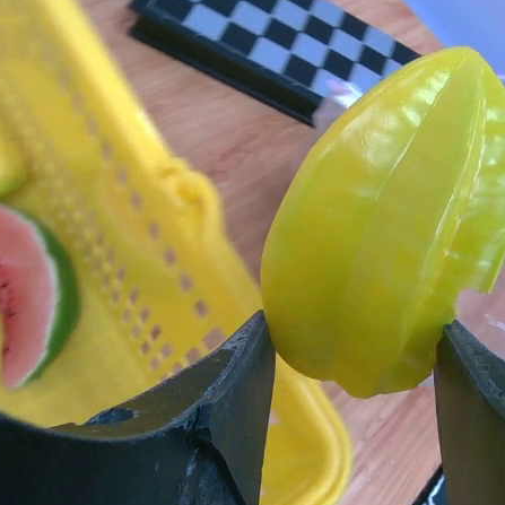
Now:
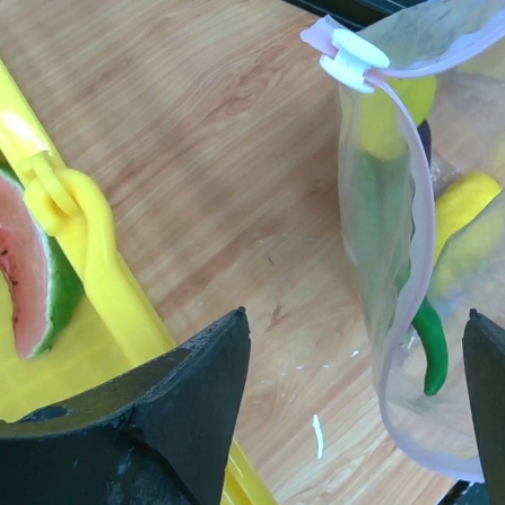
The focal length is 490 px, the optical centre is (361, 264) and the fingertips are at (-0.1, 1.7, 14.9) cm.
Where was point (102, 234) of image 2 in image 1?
[216, 218]
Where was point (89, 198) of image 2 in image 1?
[207, 191]
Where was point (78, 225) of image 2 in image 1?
[192, 211]
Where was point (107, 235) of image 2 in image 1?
[219, 220]
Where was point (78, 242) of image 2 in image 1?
[192, 223]
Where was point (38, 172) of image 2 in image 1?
[180, 168]
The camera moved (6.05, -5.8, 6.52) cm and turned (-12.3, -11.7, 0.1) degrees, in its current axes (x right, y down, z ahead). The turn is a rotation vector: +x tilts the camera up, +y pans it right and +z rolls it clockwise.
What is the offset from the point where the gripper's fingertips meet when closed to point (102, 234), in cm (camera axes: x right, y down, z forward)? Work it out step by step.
Match in image 1: (216, 218)
Lens distortion: small
With the camera's turn undone = (216, 218) rotated by (12.3, 11.7, -0.1) degrees = (316, 112)
Shift in x = 316 - 102 = 214 px
Pixels from centre = 316 - 361 = -45 px
Depth = (focal length * move right - pixels from centre * move ahead) / shift = (490 * 6.05 - (-45) * 6.52) / 214 = (2964.5 - (-293.4)) / 214 = 3257.9 / 214 = 15.2 cm
Right of the camera = (x - centre x) * depth / focal length = (102 - 361) * 15.2 / 490 = -8.0 cm
Down from the camera = (y - centre y) * depth / focal length = (234 - 264) * 15.2 / 490 = -0.9 cm
Offset = (right, down, depth) - fingertips = (-8.0, -0.9, 15.2) - (-0.1, 1.7, 14.9) = (-7.9, -2.6, 0.3) cm
If I closed now, would that point be between the fingertips? no
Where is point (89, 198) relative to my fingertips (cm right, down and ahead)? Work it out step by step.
Match in image 1: (207, 191)
Lens distortion: small
With the camera's turn undone = (207, 191) rotated by (12.3, 11.7, -0.1) degrees = (306, 84)
Shift in x = 306 - 89 = 217 px
Pixels from centre = 306 - 361 = -55 px
Depth = (focal length * move right - pixels from centre * move ahead) / shift = (490 * 6.05 - (-55) * 6.52) / 217 = (2964.5 - (-358.6)) / 217 = 3323.1 / 217 = 15.3 cm
Right of the camera = (x - centre x) * depth / focal length = (89 - 361) * 15.3 / 490 = -8.5 cm
Down from the camera = (y - centre y) * depth / focal length = (198 - 264) * 15.3 / 490 = -2.1 cm
Offset = (right, down, depth) - fingertips = (-8.5, -2.1, 15.3) - (-0.1, 1.7, 14.9) = (-8.4, -3.8, 0.4) cm
If I closed now, would that point be between the fingertips? no
